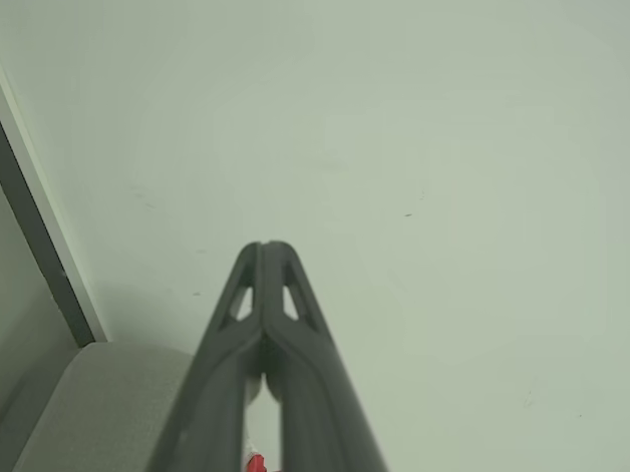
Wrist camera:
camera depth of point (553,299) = 31.9 in
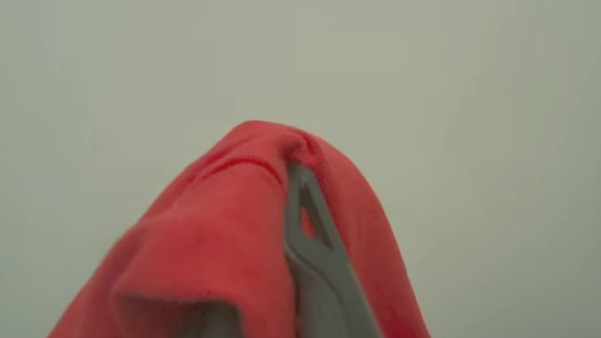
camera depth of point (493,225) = 26.4 in
